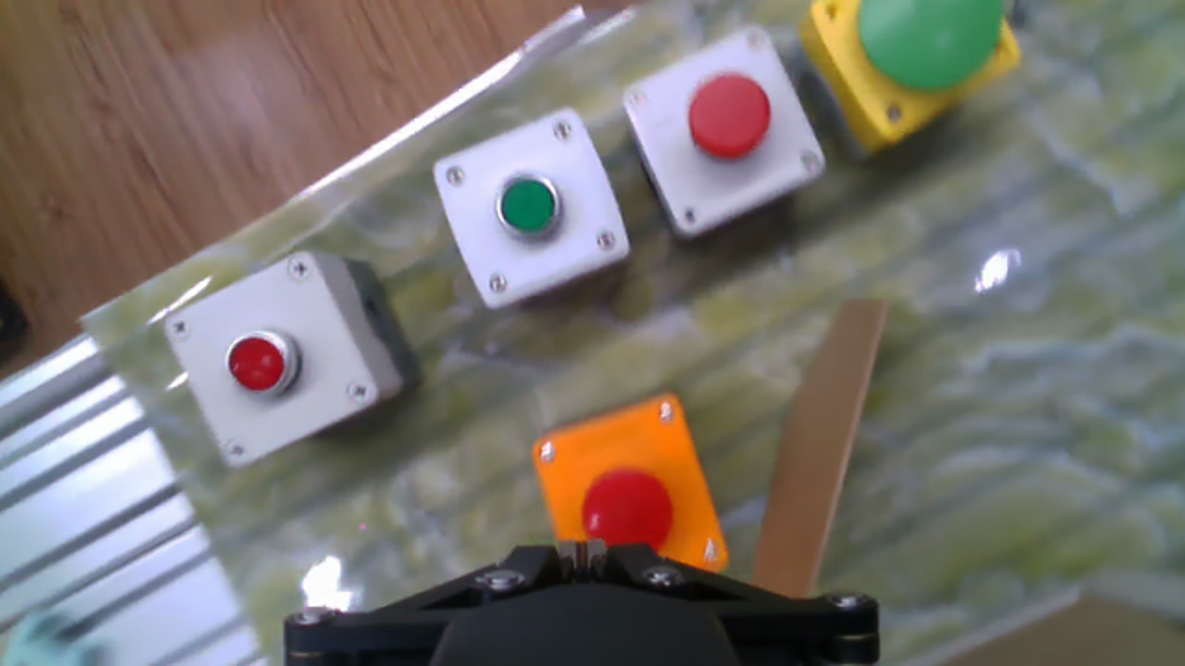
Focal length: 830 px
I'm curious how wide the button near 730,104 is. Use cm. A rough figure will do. Around 3 centimetres.
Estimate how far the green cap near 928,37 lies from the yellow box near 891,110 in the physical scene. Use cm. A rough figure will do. Around 3 centimetres.
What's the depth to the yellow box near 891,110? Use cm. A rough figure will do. Around 37 centimetres.
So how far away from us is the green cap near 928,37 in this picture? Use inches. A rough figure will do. Around 14 inches.
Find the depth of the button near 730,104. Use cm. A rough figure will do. Around 35 centimetres.
